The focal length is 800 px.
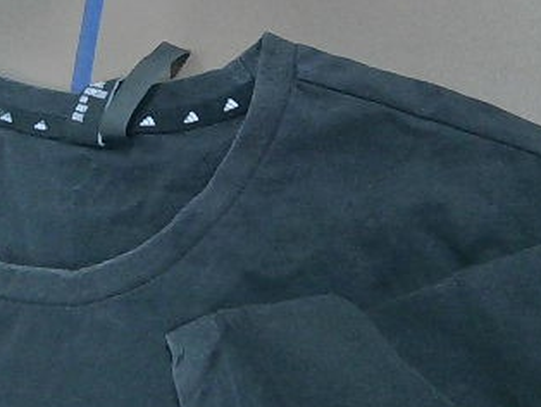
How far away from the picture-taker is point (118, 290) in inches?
13.32

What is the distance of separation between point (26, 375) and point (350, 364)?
14.5cm

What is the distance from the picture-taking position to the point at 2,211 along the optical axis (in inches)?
14.37

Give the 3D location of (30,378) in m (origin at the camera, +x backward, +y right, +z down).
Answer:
(-0.340, -0.104, 0.076)

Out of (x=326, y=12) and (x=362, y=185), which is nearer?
(x=362, y=185)

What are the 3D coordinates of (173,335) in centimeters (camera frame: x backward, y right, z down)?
(-32.7, -4.0, 5.4)

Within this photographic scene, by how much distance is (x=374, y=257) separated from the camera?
0.32 m

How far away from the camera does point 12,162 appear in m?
0.37

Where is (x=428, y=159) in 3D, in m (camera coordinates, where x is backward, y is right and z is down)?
(-0.319, 0.062, -0.017)

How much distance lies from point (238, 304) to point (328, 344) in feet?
0.16

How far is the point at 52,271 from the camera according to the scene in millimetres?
345

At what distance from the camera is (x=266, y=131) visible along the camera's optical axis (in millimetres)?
336

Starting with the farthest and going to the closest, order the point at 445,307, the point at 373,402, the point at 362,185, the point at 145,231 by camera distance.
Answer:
1. the point at 145,231
2. the point at 362,185
3. the point at 445,307
4. the point at 373,402

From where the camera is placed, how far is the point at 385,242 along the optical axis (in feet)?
1.04

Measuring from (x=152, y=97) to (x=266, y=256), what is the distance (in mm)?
90

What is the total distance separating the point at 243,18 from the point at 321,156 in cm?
8.0

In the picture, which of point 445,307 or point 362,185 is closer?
point 445,307

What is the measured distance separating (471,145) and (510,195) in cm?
2.5

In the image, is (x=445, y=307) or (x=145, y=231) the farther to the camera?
(x=145, y=231)

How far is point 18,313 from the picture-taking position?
34.7 centimetres

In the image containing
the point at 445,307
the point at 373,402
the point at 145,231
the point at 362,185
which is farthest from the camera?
the point at 145,231

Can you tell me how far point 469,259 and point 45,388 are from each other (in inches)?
7.19

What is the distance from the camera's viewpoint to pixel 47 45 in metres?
0.39
